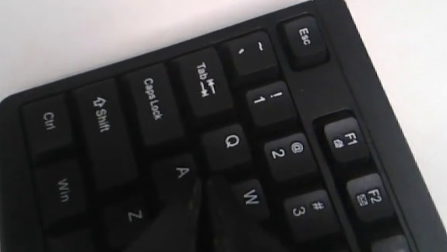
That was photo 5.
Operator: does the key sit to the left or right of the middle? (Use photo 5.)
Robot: left
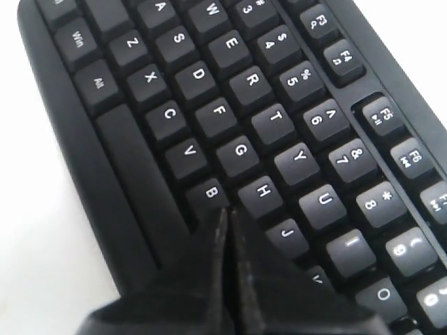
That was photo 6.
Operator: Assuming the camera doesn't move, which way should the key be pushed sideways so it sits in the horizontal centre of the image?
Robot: right
